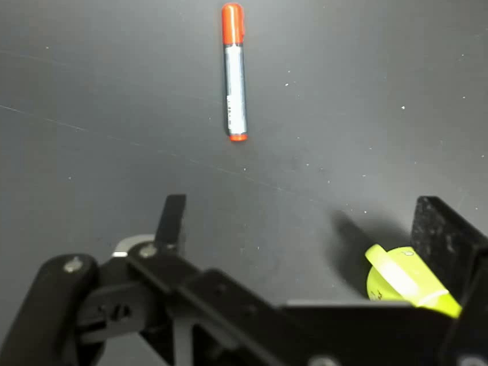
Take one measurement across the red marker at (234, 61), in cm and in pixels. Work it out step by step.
Physical size ~ 13.2 cm
Edges: (232, 3), (238, 141)
Size in pixels = sqrt((238 - 232)**2 + (141 - 3)**2) = 138 px
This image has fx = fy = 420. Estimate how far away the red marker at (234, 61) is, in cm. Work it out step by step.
Depth = focal length * physical size / size in pixels = 420 * 13.2 / 138 = 40.2 cm
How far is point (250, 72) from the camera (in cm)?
42.2
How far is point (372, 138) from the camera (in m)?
0.436
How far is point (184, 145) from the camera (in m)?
0.438
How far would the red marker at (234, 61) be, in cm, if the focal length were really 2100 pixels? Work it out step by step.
Depth = focal length * physical size / size in pixels = 2100 * 13.2 / 138 = 200.9 cm
